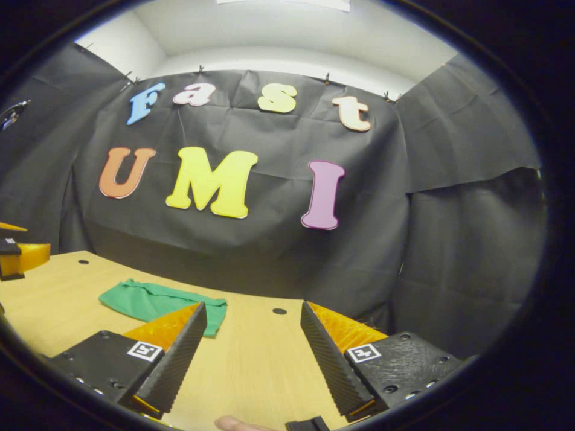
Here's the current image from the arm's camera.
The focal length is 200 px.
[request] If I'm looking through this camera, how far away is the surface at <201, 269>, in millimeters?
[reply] It's 702 mm away.
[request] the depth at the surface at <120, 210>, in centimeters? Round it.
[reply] Depth: 62 cm.
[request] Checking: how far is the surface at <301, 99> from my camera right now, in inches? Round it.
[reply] It's about 35 in away.
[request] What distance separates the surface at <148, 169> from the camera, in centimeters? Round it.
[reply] I'd estimate 69 cm.
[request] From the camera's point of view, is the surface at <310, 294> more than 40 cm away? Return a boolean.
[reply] true
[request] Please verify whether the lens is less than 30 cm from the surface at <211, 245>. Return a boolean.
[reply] false
